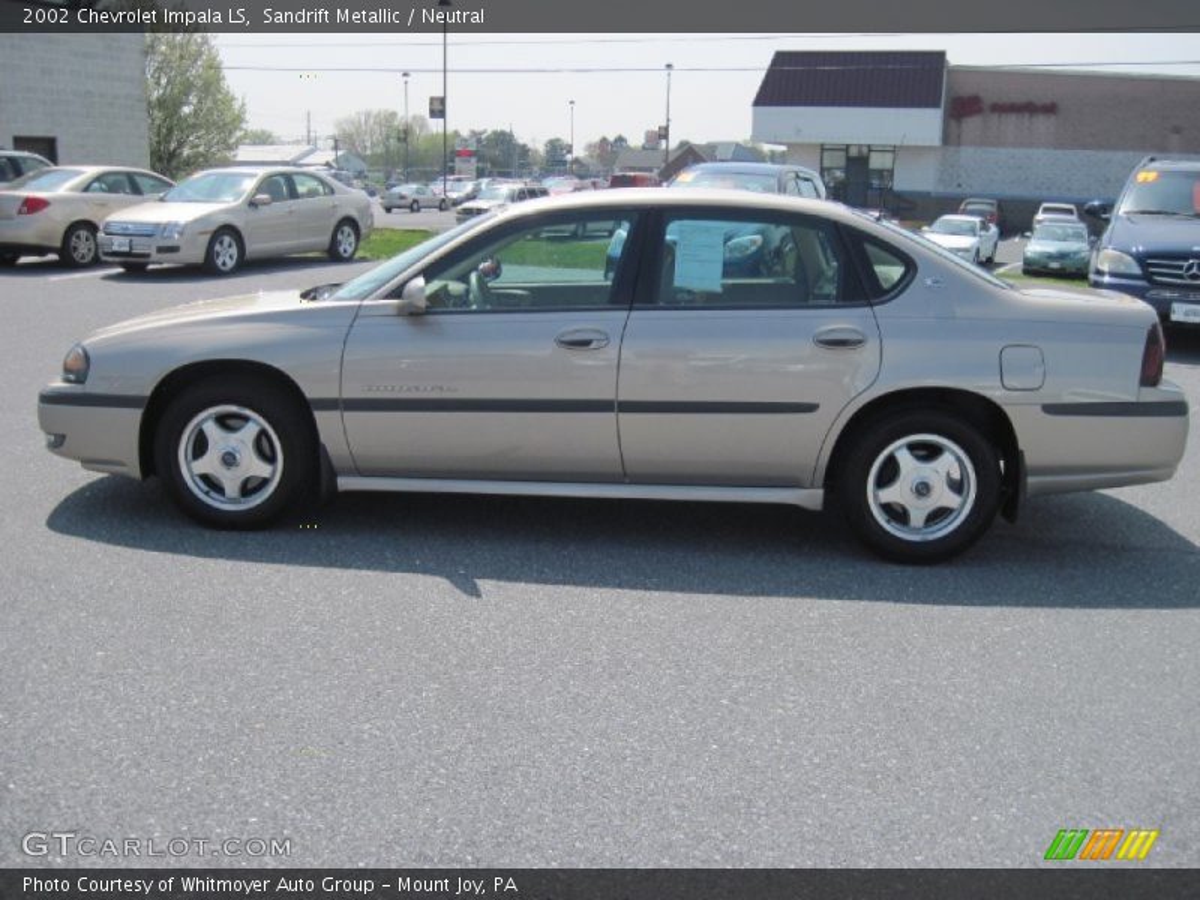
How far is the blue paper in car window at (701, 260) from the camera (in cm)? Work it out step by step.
Edge pixels: (699, 220), (699, 292)
True span ≈ 30.5 cm
Apparent span = 292 - 220 = 72 px
Focal length ≈ 1270 px
Depth = focal length * true span / apparent span = 1270 * 30.5 / 72 = 538.0 cm
